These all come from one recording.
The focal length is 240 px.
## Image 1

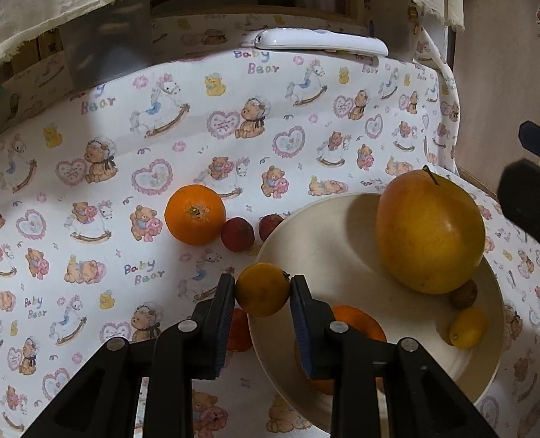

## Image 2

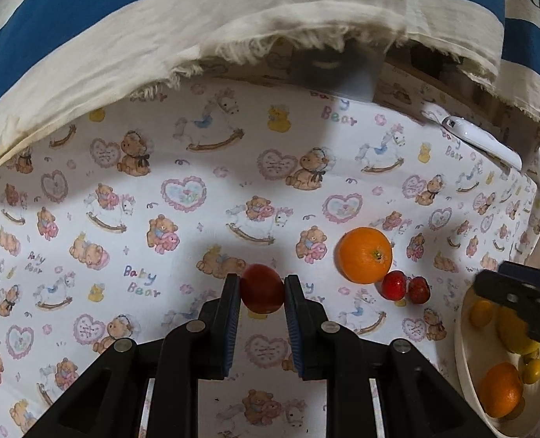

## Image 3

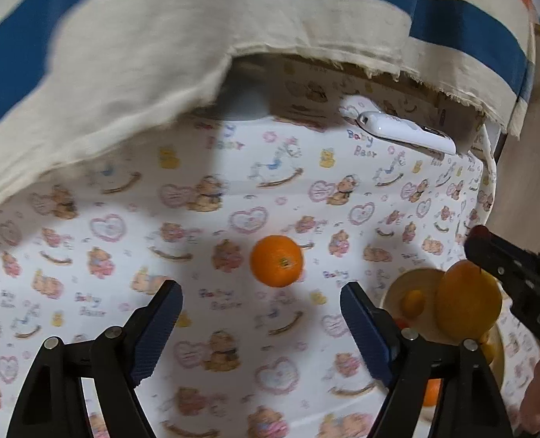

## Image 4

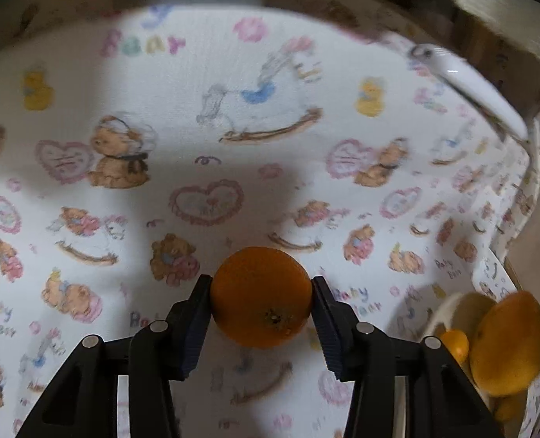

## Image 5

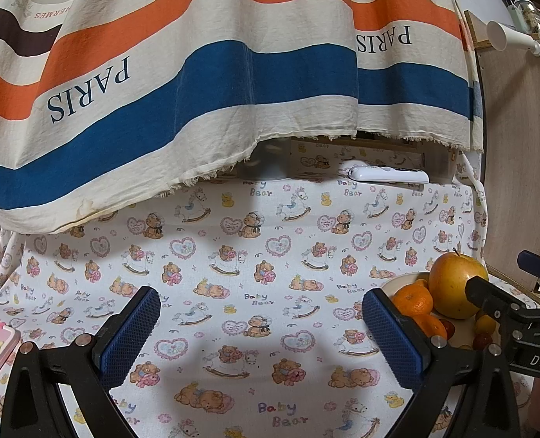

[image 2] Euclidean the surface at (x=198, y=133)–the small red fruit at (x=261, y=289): 11 cm.
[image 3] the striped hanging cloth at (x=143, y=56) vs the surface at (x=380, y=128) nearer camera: The striped hanging cloth at (x=143, y=56).
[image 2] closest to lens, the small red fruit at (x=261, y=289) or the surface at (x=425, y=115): The small red fruit at (x=261, y=289).
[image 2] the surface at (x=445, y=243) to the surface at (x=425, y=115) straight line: 16 cm.
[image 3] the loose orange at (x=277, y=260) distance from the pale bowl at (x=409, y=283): 15 cm.
